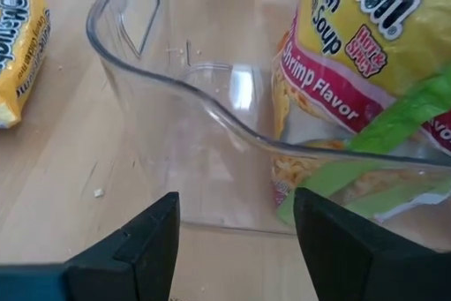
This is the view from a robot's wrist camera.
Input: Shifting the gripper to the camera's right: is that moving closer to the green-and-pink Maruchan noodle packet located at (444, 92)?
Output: yes
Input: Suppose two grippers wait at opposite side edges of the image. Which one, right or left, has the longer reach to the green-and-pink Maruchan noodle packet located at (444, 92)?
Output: left
